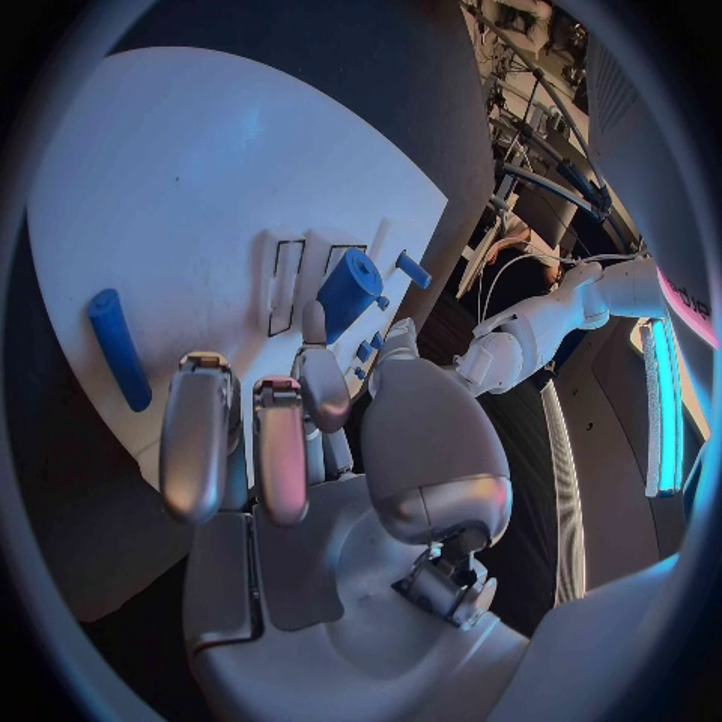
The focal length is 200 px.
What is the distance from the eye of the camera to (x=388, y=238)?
19.1 centimetres

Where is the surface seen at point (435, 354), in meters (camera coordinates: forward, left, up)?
(1.552, -0.640, 0.041)

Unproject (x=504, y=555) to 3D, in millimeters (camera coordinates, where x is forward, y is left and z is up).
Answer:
(769, -861, -904)

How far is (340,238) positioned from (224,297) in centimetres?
7.9

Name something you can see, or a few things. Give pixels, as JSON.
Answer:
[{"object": "short blue cylinder", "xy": [349, 291]}, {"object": "blue rod", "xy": [119, 351]}]

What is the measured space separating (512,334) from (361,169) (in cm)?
33.6

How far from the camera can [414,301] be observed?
17.16 inches

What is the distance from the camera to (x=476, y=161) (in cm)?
25.3

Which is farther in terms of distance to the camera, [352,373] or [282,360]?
[352,373]

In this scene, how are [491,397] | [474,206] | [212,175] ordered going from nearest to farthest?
1. [212,175]
2. [474,206]
3. [491,397]

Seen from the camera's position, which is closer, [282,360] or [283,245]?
[283,245]

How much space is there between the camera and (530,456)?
1.36 meters

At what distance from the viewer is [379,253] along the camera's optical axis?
0.19 m

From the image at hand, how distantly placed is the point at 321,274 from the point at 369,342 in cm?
19.6

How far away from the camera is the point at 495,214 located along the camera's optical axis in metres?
1.16

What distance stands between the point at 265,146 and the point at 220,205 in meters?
0.03

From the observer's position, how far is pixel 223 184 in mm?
63

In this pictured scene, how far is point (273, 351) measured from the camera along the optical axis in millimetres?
156
